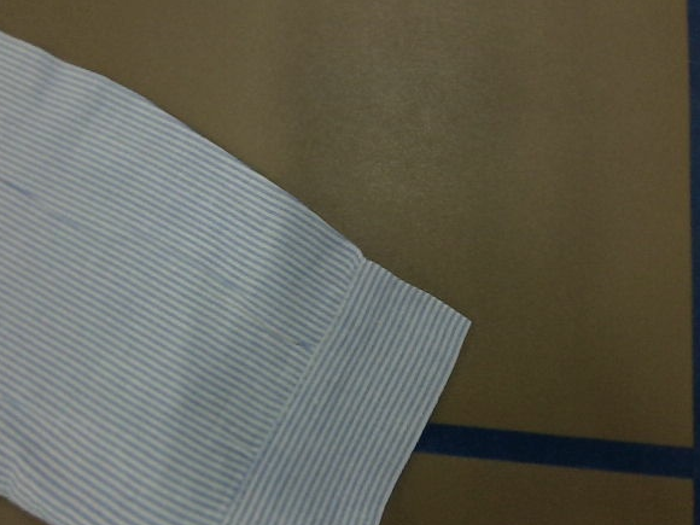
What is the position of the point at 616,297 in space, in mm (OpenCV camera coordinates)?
(93, 12, 193)

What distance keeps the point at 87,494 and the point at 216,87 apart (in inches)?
5.85

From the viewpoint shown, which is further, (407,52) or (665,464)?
(407,52)

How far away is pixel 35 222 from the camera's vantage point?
205 millimetres

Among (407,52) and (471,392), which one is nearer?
(471,392)

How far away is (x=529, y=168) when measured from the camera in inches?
8.03

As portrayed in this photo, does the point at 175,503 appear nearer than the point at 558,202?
Yes

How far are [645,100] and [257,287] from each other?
16.1 cm

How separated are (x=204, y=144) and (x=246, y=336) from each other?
73 millimetres

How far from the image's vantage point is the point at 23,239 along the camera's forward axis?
8.01 inches

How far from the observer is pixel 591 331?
0.626ft

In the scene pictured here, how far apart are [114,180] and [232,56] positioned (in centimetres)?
6.5

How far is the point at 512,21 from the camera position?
0.22m

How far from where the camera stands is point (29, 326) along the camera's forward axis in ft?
0.65

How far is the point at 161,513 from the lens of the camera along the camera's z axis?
179 millimetres

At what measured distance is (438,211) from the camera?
7.93 inches

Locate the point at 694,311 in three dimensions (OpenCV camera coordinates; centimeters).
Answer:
(12.0, 1.7, 19.1)

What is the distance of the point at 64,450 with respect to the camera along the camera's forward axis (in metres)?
0.18

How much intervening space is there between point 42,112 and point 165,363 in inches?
4.24

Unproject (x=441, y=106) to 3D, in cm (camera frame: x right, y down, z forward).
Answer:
(3.4, -5.9, 21.0)

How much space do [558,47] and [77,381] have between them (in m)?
0.21
